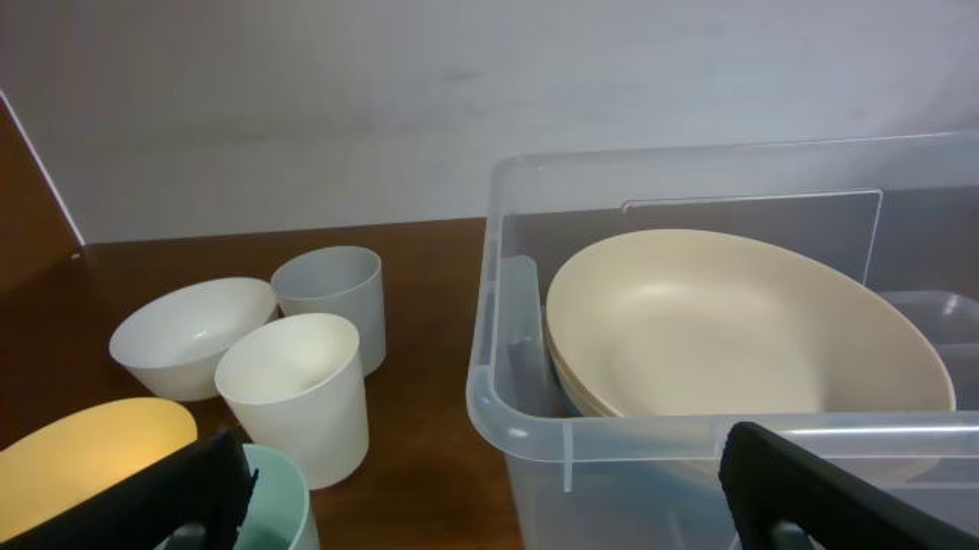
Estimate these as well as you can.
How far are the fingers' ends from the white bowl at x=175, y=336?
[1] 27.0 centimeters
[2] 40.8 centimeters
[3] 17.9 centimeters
2
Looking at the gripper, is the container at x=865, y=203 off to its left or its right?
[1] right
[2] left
1
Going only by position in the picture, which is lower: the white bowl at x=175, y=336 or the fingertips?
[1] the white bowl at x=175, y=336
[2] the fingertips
2
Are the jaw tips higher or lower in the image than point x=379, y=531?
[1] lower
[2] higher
2
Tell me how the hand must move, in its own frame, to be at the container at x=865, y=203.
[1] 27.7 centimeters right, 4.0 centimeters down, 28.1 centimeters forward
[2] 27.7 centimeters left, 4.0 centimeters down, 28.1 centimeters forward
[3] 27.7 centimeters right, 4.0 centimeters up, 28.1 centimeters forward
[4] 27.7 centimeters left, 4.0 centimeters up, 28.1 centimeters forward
1
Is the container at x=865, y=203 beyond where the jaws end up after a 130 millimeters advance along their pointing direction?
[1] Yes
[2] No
1
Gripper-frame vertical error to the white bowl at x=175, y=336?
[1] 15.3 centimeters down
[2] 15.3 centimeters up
1
